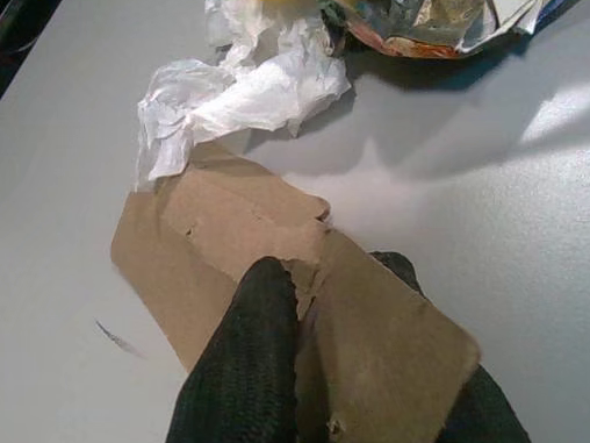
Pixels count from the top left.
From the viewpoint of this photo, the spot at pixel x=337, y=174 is 13 cm away.
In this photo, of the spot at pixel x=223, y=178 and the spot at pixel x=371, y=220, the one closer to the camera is the spot at pixel x=371, y=220.
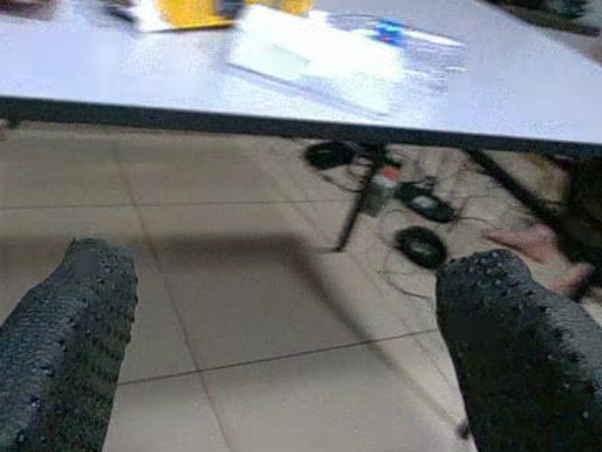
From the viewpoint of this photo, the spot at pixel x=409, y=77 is 55 cm away.
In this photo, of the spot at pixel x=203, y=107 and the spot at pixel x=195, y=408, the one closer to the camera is the spot at pixel x=203, y=107.
